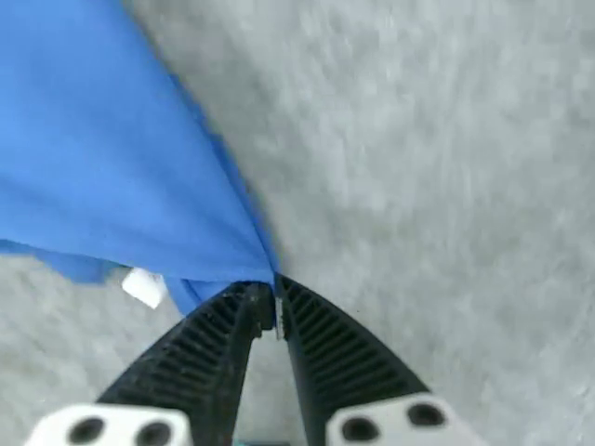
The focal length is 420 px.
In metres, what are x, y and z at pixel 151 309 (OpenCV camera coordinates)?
(-0.060, 0.040, 0.179)

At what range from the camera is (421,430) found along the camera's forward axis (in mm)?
71

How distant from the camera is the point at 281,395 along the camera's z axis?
20.2 cm

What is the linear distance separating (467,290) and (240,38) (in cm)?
14.1

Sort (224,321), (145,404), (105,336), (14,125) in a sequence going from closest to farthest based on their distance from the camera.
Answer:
(145,404)
(224,321)
(14,125)
(105,336)

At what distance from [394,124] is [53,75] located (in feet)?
0.383

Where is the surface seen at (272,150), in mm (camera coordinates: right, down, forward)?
(-7, -25, 158)

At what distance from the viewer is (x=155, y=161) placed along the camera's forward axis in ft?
0.469

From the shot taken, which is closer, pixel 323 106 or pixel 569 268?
pixel 323 106

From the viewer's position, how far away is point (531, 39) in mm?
149

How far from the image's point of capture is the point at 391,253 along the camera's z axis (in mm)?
178

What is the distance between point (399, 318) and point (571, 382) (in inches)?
4.16

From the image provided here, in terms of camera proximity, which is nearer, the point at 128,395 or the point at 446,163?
the point at 128,395

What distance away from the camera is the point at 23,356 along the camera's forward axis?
18.5cm

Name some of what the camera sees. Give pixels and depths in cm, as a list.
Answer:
- blue shirt [102,157]: 14.3 cm

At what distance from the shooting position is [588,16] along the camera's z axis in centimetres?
14.7

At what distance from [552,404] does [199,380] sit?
21.6 centimetres

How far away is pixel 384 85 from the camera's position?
0.152 meters
